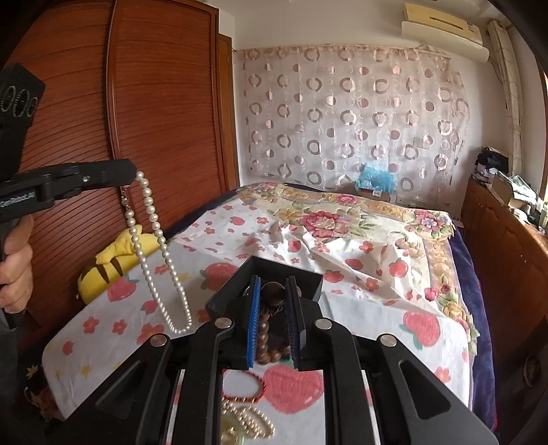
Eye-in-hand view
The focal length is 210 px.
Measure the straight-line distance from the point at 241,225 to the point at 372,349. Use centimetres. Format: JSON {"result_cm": 100.2}
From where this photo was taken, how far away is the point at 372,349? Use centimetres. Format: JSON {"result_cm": 6.6}
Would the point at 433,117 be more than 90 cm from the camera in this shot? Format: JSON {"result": true}
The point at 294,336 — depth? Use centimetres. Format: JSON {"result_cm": 7.6}
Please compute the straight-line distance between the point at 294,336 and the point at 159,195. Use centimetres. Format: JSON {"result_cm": 106.9}
